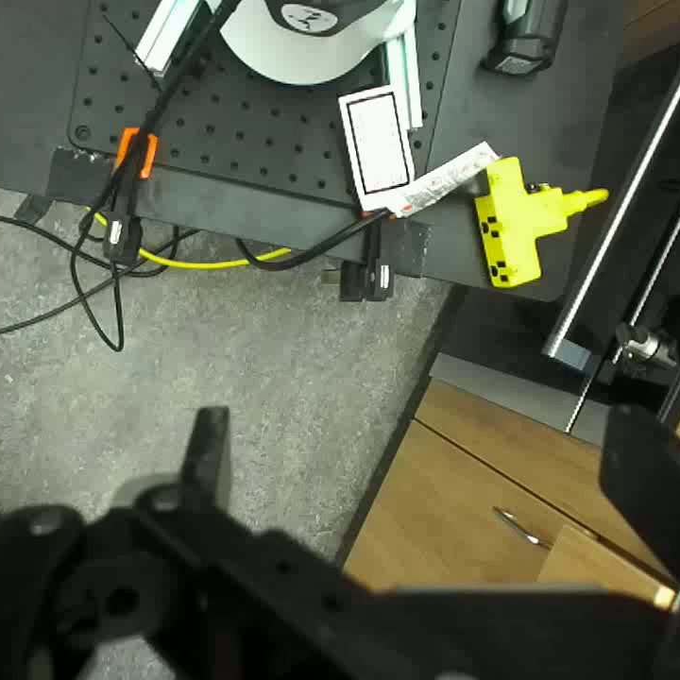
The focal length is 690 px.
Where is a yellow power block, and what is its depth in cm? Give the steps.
Position in the image: (521, 215)
Endpoints: (509, 286), (546, 184)
Span in the image = √((546 - 509)² + (286 - 184)²) = 109 px
Physical span ≈ 9.9 cm
Depth = focal length · physical span / span in the image = 690 · 9.9 / 109 = 62.7 cm
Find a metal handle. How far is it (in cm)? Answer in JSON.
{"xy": [504, 516], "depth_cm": 86.1}
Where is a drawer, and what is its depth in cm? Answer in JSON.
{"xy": [433, 541], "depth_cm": 103.1}
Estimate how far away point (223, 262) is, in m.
1.34
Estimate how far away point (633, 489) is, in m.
0.15
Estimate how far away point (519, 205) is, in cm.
59.7
